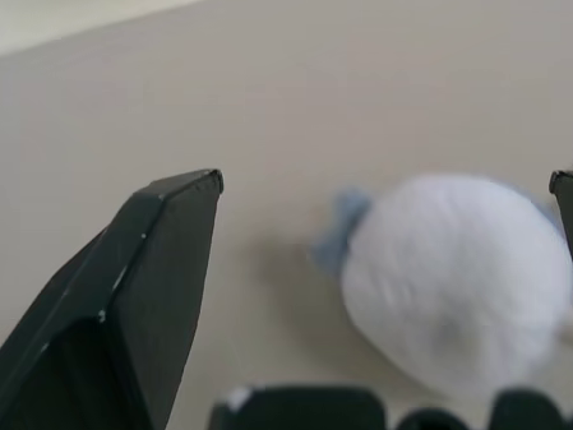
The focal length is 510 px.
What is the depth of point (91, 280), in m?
0.062
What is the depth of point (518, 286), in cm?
14.6
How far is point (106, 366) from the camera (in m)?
0.061
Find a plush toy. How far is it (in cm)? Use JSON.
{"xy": [463, 276], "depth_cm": 15.2}
